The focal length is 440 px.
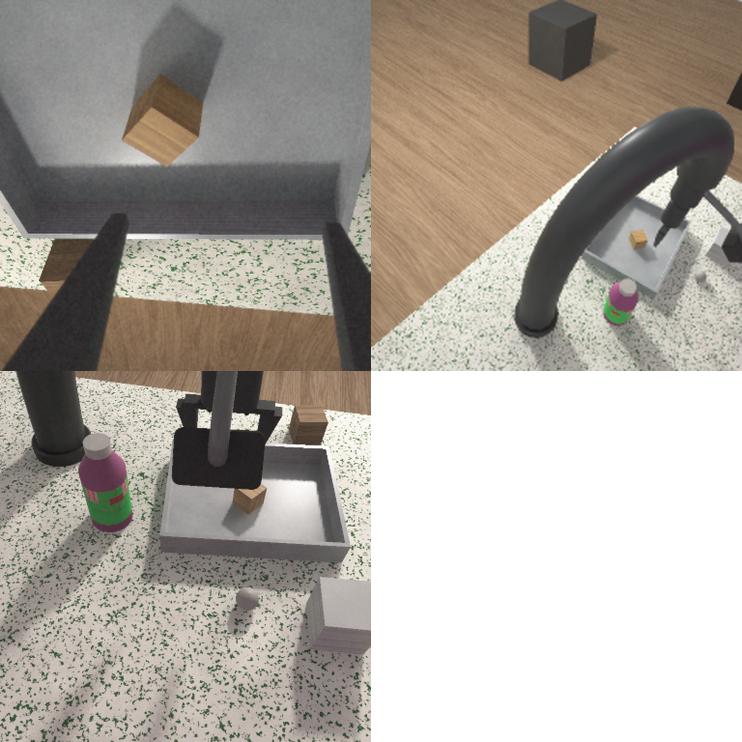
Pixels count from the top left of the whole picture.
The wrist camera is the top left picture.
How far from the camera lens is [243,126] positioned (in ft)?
0.86

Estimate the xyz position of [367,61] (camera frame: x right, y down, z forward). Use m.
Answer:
(0.089, -0.061, 0.206)

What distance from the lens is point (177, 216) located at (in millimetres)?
311

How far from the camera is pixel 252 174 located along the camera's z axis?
29.3 cm

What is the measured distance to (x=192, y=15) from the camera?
215 millimetres

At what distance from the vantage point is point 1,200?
29.3 cm

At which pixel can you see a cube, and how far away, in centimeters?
(163, 121), 22.8 centimeters

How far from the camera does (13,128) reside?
28.6 centimetres

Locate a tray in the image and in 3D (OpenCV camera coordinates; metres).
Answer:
[109,42], at (-0.040, -0.076, 0.232)

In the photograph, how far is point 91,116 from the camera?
0.888ft

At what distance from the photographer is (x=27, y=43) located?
0.24 metres
